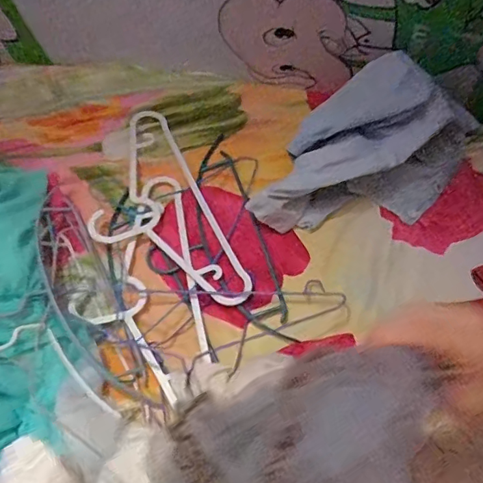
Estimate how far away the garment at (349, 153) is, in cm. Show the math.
Opposite edges: (424, 70), (279, 232)
Actual span ≈ 32.9 cm
Span in the image = √((424 − 279)² + (232 − 70)²) = 217 px
Focal length ≈ 480 px
Depth = focal length × actual span / span in the image = 480 × 32.9 / 217 = 72.8 cm
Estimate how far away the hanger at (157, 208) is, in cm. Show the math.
Opposite edges: (134, 113), (238, 306)
Actual span ≈ 33.3 cm
Span in the image = √((238 − 134)² + (306 − 113)²) = 219 px
Depth = focal length × actual span / span in the image = 480 × 33.3 / 219 = 73.0 cm
